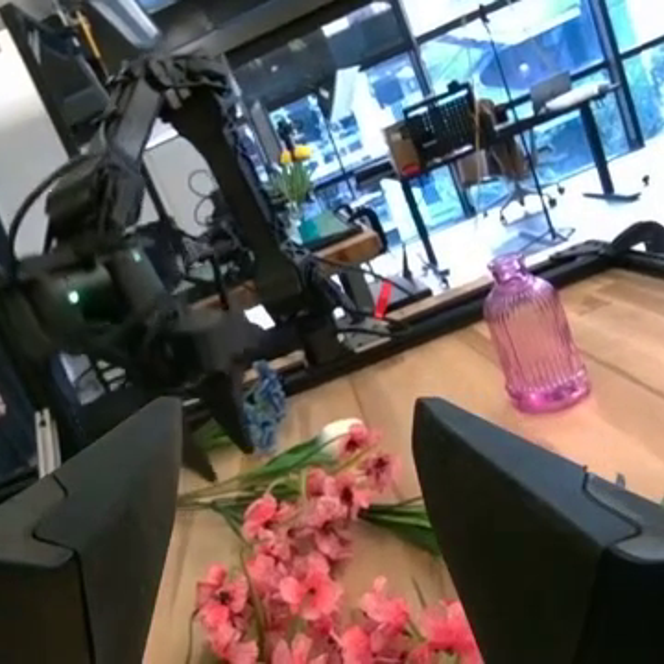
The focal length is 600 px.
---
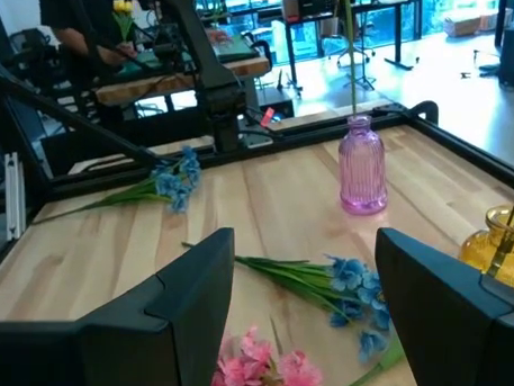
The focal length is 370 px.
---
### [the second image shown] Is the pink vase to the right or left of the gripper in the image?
Right

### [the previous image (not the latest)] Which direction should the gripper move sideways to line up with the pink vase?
Right

